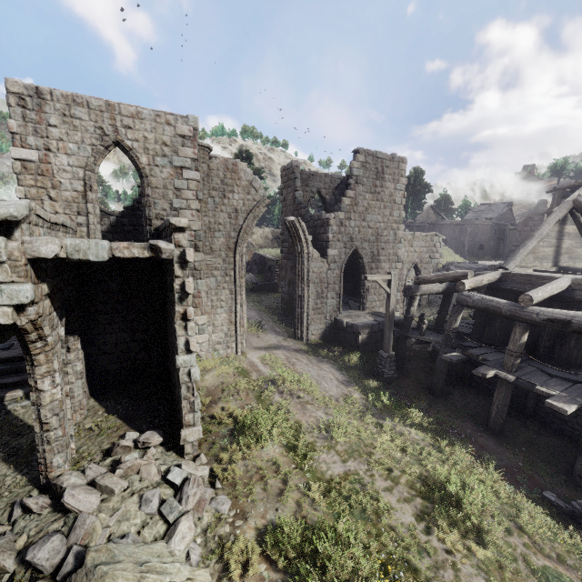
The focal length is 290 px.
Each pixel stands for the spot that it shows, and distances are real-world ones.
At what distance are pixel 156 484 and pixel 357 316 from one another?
13.0m

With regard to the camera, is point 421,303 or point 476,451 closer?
point 476,451

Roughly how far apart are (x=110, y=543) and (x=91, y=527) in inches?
38.0

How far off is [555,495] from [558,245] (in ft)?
37.3

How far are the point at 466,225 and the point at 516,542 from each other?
50.7 meters

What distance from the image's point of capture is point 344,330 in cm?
1645

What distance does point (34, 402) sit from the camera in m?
6.82

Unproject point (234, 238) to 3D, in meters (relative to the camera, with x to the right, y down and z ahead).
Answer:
(-2.71, -2.49, 13.88)

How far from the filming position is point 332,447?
874 cm

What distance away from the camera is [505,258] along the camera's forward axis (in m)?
43.5

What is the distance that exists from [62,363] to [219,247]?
7554 mm

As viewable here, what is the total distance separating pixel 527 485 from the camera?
799 cm

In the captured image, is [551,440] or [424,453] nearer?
[424,453]

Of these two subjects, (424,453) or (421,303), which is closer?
(424,453)

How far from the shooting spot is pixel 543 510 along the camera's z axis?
7.09 m

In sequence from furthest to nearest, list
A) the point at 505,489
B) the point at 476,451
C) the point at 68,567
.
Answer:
the point at 476,451 > the point at 505,489 > the point at 68,567

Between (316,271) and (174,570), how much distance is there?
43.5 ft

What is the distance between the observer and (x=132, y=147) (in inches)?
440

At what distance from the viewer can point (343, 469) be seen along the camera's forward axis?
8008 millimetres

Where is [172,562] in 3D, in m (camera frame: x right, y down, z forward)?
(-2.16, 4.95, 5.31)

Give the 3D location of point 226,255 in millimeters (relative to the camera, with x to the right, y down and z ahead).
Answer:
(-3041, -1704, 13805)

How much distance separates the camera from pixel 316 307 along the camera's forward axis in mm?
16719

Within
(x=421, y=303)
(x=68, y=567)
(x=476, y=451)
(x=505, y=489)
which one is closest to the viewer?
(x=68, y=567)
